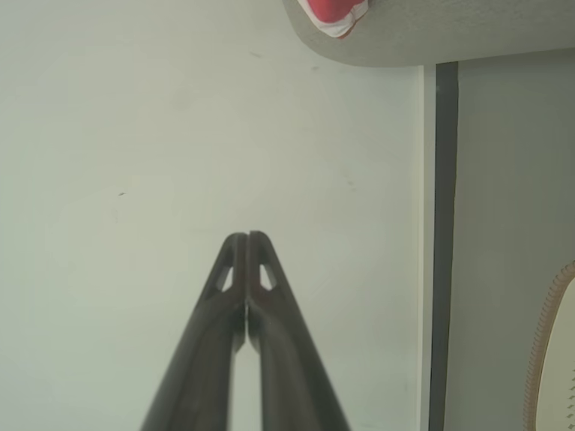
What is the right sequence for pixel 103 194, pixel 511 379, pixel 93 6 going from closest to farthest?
1. pixel 93 6
2. pixel 103 194
3. pixel 511 379

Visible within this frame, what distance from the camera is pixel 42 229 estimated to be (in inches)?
21.81

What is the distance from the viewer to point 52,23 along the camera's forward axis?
1.555ft

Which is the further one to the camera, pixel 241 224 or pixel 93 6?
pixel 241 224

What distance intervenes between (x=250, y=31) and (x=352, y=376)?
680mm

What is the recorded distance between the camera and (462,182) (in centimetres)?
68.0

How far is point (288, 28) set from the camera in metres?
0.549

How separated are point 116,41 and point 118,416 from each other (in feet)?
2.177

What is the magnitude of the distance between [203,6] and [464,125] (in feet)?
1.538

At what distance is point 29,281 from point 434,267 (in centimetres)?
72.5

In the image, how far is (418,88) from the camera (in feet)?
2.061

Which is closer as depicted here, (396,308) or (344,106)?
(344,106)

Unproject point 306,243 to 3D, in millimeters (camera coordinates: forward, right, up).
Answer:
(666, 32, -50)

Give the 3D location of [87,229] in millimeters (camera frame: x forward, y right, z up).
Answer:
(570, -322, -23)

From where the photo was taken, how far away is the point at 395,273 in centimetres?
73.0

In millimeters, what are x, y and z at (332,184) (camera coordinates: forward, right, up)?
(643, 77, 54)

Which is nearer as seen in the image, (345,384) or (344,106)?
(344,106)

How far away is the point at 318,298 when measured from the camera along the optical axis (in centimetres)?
70.6

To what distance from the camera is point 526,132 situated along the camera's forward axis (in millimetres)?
531

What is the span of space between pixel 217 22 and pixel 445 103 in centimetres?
40.1

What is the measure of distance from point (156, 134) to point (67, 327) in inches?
14.51

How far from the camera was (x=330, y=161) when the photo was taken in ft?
2.068

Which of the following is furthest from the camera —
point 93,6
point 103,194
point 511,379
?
point 511,379
